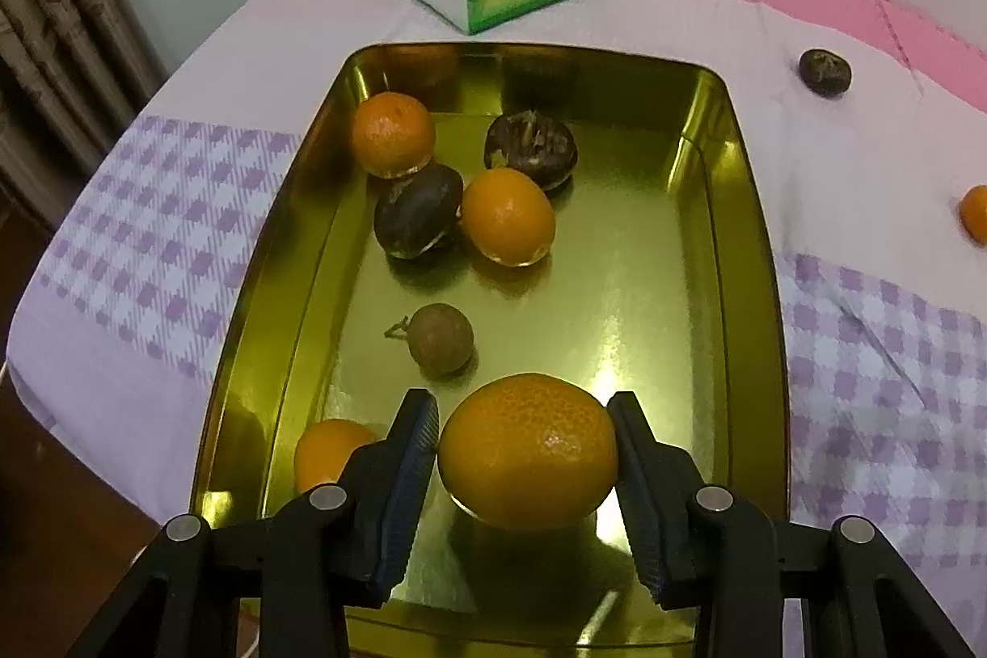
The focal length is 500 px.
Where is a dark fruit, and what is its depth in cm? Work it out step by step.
Pixel: (415, 213)
Opposite edges: (376, 239), (462, 185)
Apparent size = sqrt((462 - 376)**2 + (239 - 185)**2) = 102 px
Physical size ~ 4.1 cm
Distance = focal length * physical size / apparent size = 500 * 4.1 / 102 = 20.1 cm
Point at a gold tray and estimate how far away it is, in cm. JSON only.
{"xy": [653, 293], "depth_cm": 20.4}
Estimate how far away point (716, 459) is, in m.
0.17
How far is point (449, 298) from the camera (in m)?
0.20
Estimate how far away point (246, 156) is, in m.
0.24
